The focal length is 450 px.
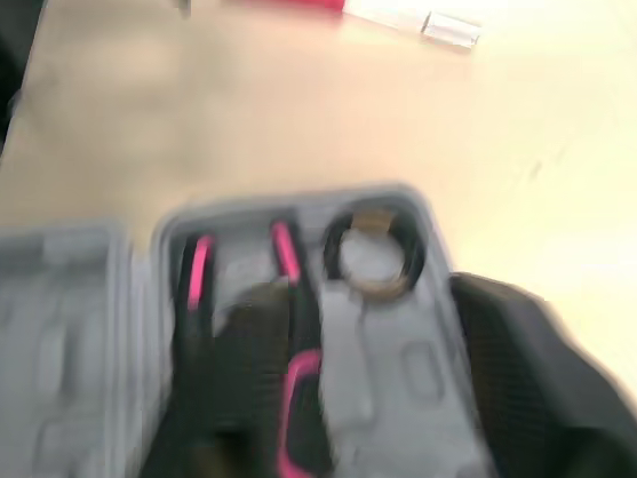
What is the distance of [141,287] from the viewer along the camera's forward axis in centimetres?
18.1

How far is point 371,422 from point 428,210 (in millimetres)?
94

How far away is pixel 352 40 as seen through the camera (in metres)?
0.283

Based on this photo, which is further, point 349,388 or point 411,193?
point 411,193

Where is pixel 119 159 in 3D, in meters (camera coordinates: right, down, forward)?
(-0.100, -0.040, 0.228)

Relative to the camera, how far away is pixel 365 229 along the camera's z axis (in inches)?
7.99

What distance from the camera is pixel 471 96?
262mm

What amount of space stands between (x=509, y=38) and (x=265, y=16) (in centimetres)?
15.9

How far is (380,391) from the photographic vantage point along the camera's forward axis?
0.167m

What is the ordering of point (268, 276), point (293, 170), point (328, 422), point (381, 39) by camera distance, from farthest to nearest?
point (381, 39) → point (293, 170) → point (268, 276) → point (328, 422)

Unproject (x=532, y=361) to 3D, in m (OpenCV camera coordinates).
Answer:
(0.030, 0.017, 0.063)

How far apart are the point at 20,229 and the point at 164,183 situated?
6.3cm

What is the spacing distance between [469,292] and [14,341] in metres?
0.174

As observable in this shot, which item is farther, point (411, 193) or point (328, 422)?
point (411, 193)

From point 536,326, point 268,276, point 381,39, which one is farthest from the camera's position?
point 381,39

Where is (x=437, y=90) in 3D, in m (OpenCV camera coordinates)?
(0.070, -0.087, 0.263)

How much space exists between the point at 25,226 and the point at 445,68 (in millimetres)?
243

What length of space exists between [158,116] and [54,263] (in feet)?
0.320

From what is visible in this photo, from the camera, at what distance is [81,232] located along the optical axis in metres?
0.187

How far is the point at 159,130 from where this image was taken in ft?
0.781

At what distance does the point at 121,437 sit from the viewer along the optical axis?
0.507 feet

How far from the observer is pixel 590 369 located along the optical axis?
63mm
